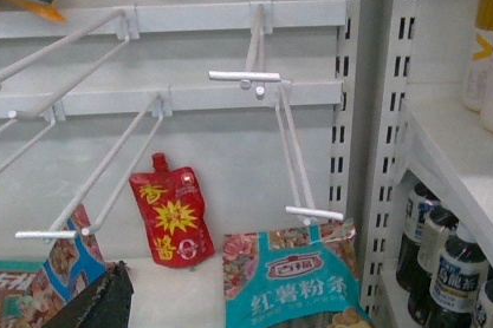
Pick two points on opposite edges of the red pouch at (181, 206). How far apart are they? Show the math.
Actual span ≈ 9.0 cm
Opposite edges: (143, 218), (203, 200)
Span in pixels = √((203 − 143)² + (218 − 200)²) = 63 px
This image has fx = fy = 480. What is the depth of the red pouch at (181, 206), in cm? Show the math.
Distance = focal length × actual span / span in pixels = 480 × 9.0 / 63 = 68.6 cm
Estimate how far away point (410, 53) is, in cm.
60.8
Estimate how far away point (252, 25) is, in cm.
54.2
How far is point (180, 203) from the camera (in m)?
0.671
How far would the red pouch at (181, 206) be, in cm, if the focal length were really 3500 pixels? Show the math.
Distance = focal length × actual span / span in pixels = 3500 × 9.0 / 63 = 500.0 cm
